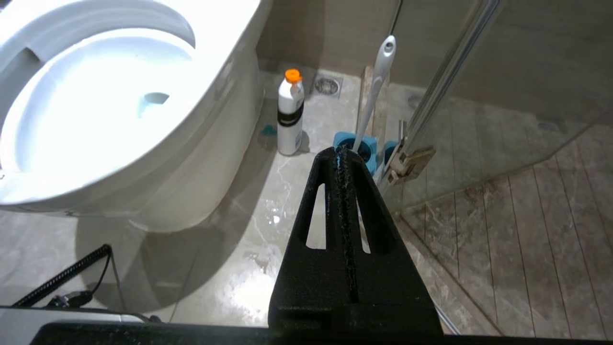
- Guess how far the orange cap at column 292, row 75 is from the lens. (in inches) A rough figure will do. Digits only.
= 26
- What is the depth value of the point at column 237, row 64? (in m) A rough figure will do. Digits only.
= 0.54
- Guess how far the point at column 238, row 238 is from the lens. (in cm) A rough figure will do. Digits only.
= 75
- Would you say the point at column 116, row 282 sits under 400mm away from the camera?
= no
